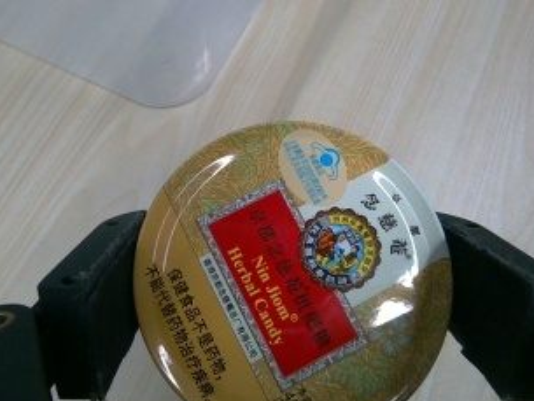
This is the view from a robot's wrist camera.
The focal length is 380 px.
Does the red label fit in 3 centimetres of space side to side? Yes.
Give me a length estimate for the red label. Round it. Roughly 3 centimetres.
